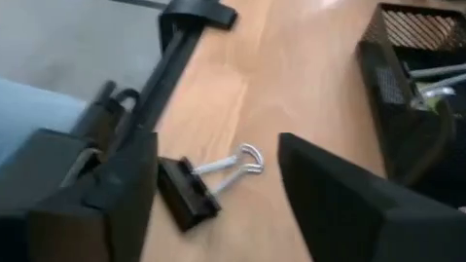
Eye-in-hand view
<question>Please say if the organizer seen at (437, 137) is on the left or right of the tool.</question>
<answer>right</answer>
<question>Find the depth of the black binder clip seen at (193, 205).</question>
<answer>14.7 cm</answer>
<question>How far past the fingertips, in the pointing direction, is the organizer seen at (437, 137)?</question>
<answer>2.1 cm</answer>
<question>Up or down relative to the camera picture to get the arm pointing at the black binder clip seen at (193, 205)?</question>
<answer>down</answer>
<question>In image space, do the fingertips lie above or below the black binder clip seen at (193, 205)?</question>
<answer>above</answer>
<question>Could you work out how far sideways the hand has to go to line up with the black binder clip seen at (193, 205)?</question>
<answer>0.8 cm left</answer>
